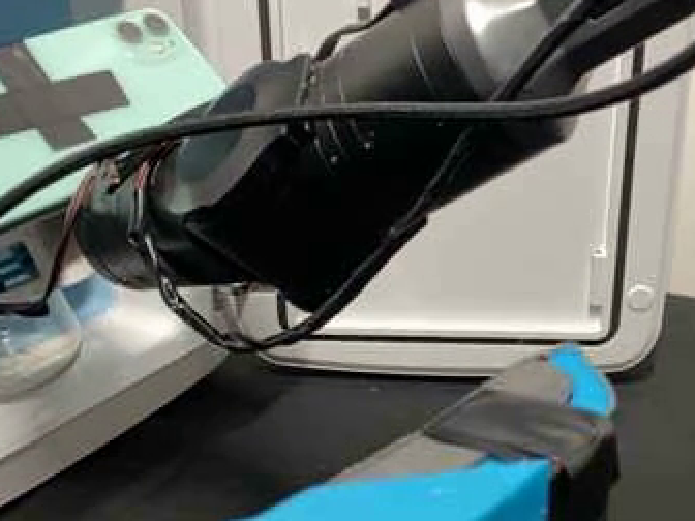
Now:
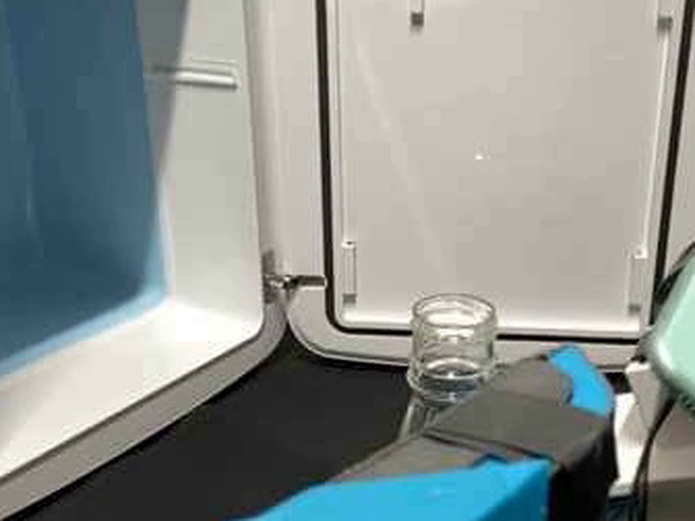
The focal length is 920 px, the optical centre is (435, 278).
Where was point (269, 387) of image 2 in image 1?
[220, 399]
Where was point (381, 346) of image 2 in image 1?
[339, 352]
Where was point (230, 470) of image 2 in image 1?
[175, 487]
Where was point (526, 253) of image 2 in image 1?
[483, 254]
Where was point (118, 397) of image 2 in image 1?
[57, 414]
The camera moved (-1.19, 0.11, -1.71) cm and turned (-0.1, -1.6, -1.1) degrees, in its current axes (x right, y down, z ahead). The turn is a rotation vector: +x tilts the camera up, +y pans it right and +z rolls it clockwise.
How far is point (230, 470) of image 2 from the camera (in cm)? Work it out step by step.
Same point in image 1: (175, 487)
Lens distortion: small
Corrected for the turn = (175, 487) rotated by (0.1, 1.6, 1.1) degrees = (199, 479)
Parallax in x = 199 - 230 = -31 px
Pixels from centre = 199 - 435 = -236 px
Depth = (focal length × move right - pixels from centre × move ahead) / parallax = (920 × (-1.19) - (-236) × (-1.71)) / (-31) = (-1094.8 - 403.56) / (-31) = -1498.36 / (-31) = 48.3 cm
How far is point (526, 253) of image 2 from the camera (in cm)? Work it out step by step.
Same point in image 1: (483, 254)
Lens distortion: small
Corrected for the turn = (483, 254) rotated by (0.1, 1.6, 1.1) degrees = (509, 254)
Parallax in x = 509 - 526 = -17 px
Pixels from centre = 509 - 435 = 74 px
Depth = (focal length × move right - pixels from centre × move ahead) / parallax = (920 × (-1.19) - 74 × (-1.71)) / (-17) = (-1094.8 - (-126.54)) / (-17) = -968.26 / (-17) = 57.0 cm
